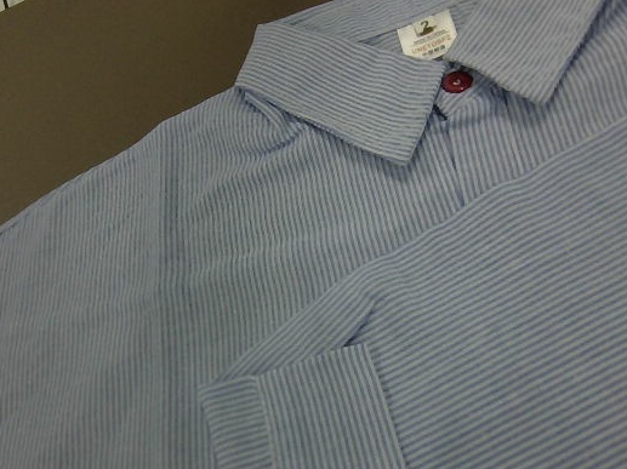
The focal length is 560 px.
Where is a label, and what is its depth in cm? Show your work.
Pixel: (426, 39)
Edges: (403, 48), (455, 28)
Apparent size = sqrt((455 - 403)^2 + (48 - 28)^2) = 56 px
Physical size ≈ 2.5 cm
Depth = focal length * physical size / apparent size = 560 * 2.5 / 56 = 25.0 cm
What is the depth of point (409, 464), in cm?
18.3
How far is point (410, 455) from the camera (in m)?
0.184
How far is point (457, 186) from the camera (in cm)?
22.5
